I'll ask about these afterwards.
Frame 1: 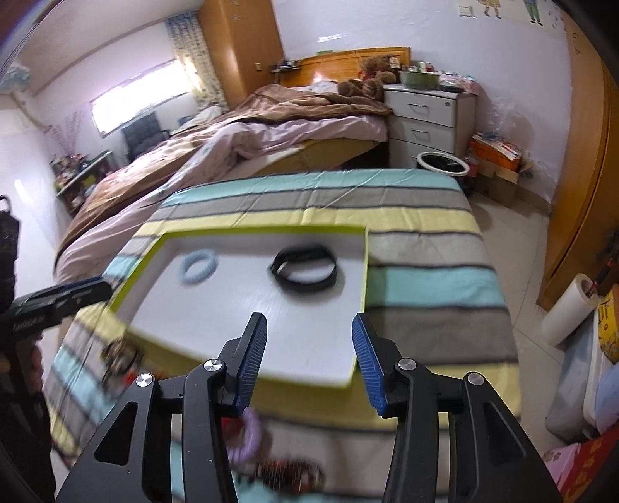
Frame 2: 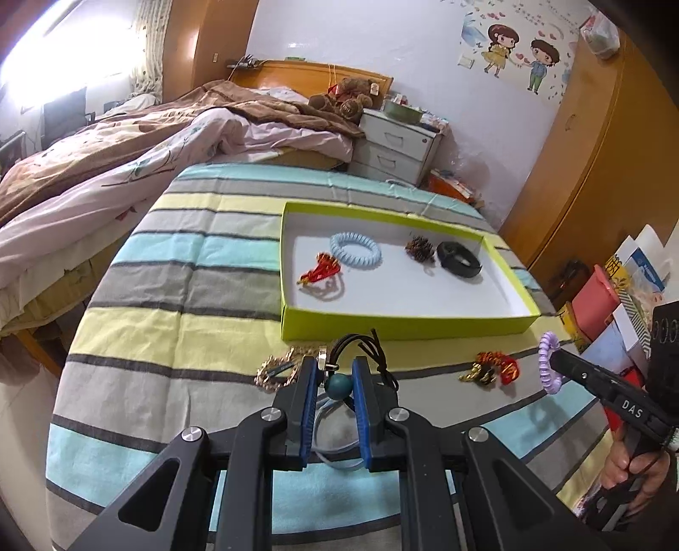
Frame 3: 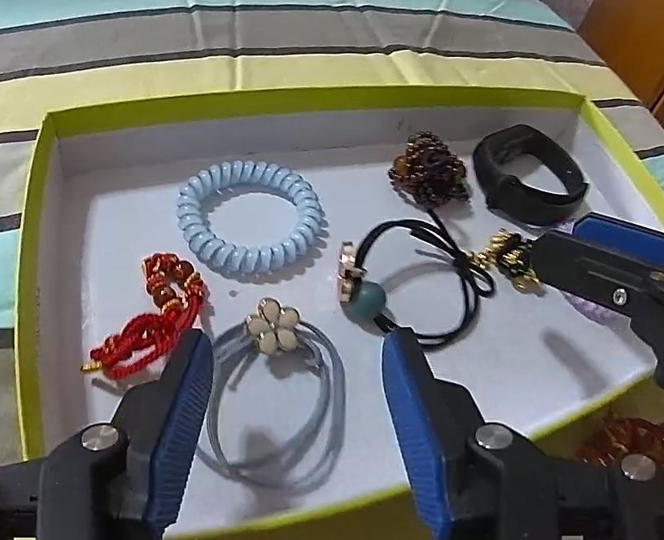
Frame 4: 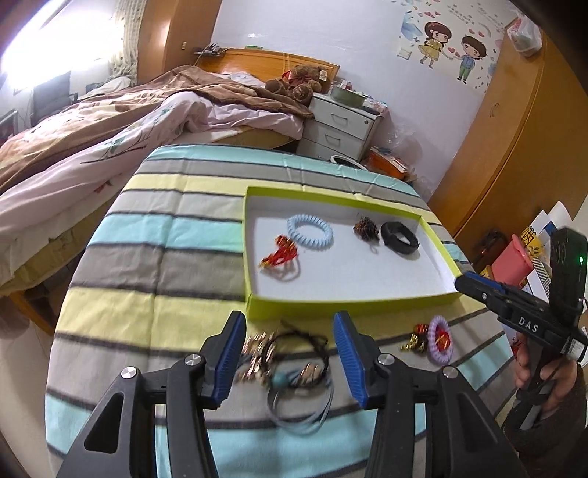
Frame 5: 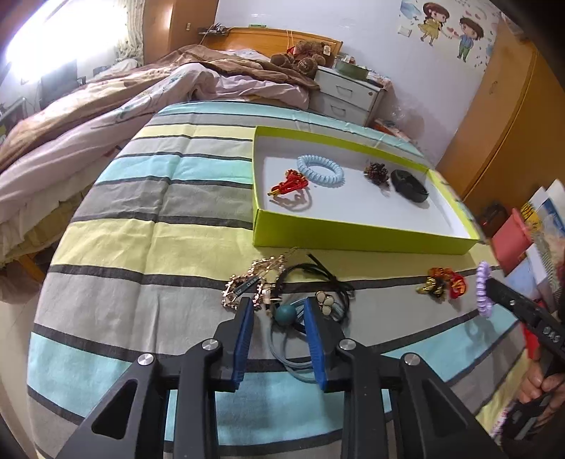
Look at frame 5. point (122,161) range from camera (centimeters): 19
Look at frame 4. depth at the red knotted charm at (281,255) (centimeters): 21
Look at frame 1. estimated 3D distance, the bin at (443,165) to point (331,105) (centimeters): 68
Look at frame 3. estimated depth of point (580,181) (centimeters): 23
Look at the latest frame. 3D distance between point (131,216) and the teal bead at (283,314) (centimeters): 14
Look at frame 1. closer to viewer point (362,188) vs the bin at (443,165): point (362,188)
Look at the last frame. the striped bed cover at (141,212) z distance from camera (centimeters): 15
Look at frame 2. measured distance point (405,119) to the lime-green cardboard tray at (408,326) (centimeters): 129
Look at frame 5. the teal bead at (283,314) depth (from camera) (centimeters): 12
